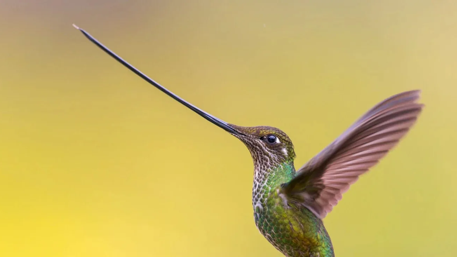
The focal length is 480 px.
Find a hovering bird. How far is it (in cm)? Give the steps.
Pixel: (310, 183)
Opposite edges: (73, 25), (334, 202)
Span in pixels = √((334 - 73)² + (202 - 25)²) = 315 px
Physical span ≈ 14.5 cm
Distance from the camera = focal length · physical span / span in pixels = 480 · 14.5 / 315 = 22.1 cm
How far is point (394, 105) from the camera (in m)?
0.174
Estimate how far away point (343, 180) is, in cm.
20.3
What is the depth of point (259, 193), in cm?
22.1
